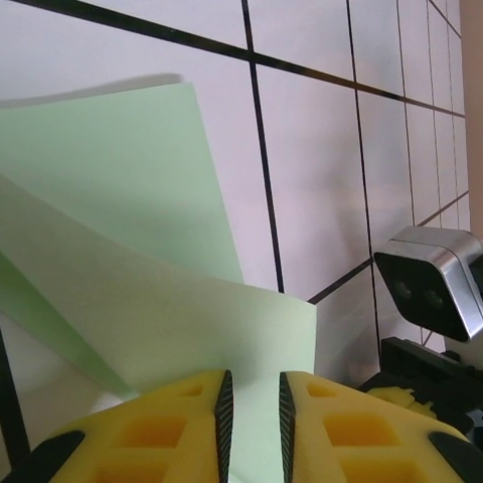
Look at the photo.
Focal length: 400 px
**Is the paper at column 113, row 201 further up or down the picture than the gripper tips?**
Up

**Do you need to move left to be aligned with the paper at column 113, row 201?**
Yes

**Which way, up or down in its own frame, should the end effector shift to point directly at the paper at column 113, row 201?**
Up

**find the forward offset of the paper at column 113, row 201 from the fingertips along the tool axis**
Approximately 22 mm

